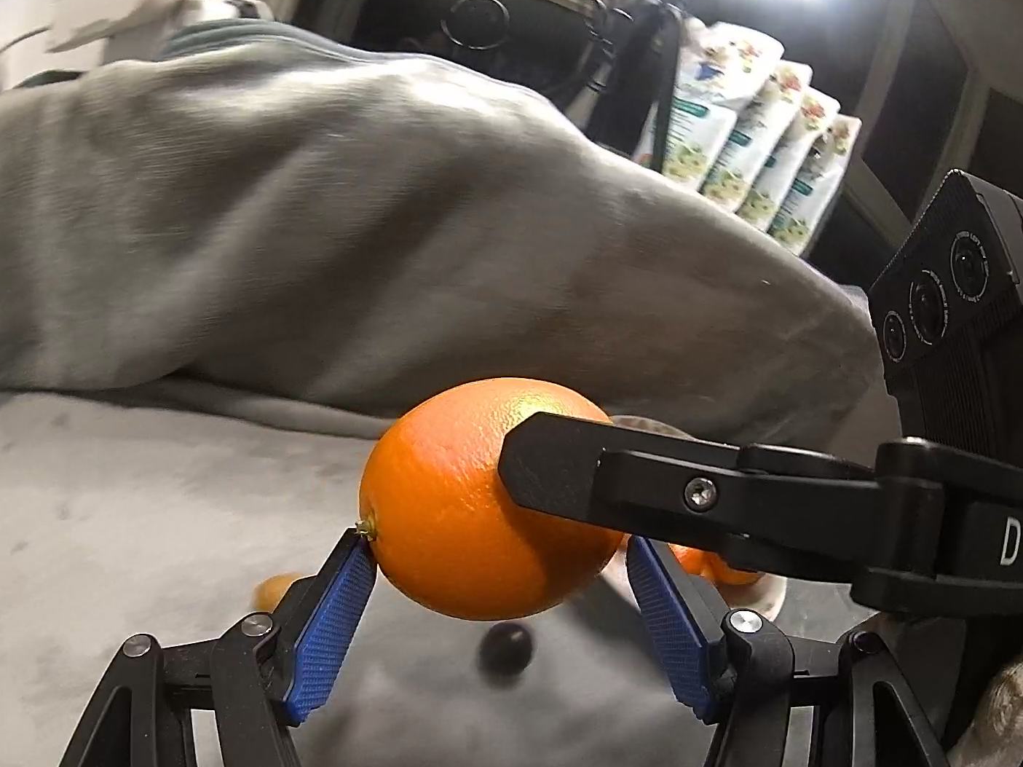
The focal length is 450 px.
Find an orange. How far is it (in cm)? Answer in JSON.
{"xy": [445, 532], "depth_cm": 9.2}
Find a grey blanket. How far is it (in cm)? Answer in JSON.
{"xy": [320, 223], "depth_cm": 17.8}
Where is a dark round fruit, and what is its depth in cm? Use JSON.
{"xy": [506, 647], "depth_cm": 17.6}
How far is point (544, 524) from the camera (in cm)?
9.2
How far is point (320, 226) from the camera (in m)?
0.179
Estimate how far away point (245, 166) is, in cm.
15.0
